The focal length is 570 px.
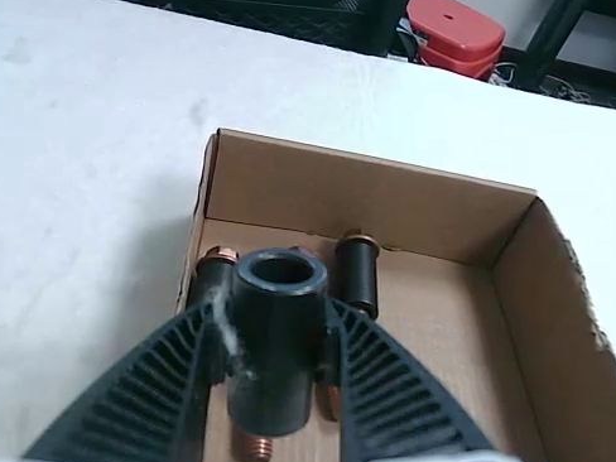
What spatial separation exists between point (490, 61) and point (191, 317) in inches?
59.92

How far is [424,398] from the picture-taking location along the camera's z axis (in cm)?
9.8

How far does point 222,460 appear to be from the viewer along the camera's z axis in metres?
0.202

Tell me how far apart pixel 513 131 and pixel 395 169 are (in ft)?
0.654

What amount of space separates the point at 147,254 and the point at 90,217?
0.034 meters

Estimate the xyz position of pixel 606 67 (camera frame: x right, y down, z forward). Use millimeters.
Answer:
(1250, -686, 2402)

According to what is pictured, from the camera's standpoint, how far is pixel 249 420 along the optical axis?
137 millimetres

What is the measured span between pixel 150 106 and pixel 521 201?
21.6 centimetres

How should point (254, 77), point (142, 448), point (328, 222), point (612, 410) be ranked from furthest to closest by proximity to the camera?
point (254, 77), point (328, 222), point (612, 410), point (142, 448)

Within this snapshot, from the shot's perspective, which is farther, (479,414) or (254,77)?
(254,77)

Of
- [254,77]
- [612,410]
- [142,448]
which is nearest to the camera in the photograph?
[142,448]

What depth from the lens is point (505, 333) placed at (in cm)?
27.7

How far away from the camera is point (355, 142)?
36.3 cm

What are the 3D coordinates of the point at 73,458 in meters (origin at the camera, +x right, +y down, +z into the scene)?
(-0.034, 0.033, 0.084)

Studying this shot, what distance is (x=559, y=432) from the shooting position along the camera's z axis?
0.234 m

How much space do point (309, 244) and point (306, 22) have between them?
1.575 feet

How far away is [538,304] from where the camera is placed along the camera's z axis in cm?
26.2

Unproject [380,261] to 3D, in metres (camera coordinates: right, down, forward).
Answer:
(0.037, 0.016, 0.291)

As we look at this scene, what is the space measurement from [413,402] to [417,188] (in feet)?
0.604

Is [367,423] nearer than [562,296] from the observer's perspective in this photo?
Yes

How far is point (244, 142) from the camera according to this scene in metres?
0.249

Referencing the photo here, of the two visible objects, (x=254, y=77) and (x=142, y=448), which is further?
(x=254, y=77)

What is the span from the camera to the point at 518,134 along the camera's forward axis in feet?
1.382
